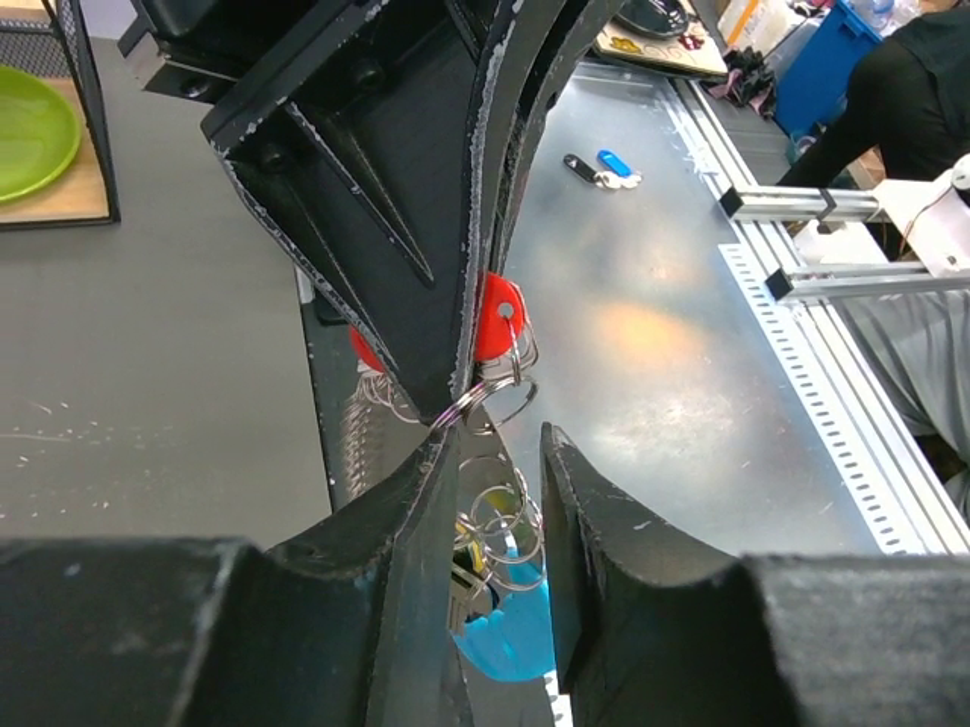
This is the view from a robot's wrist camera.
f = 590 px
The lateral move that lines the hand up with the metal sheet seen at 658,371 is 152 mm to the right.
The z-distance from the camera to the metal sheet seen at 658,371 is 556 mm.
